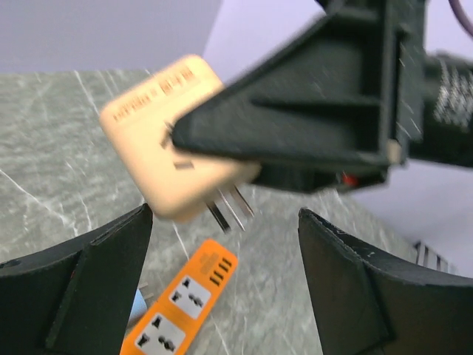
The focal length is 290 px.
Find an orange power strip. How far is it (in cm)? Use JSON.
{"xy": [168, 328], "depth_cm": 25.9}
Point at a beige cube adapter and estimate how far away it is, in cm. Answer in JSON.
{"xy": [179, 184], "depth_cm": 11.3}
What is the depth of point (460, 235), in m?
0.589
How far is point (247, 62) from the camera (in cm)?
72.5
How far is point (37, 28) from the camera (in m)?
0.447
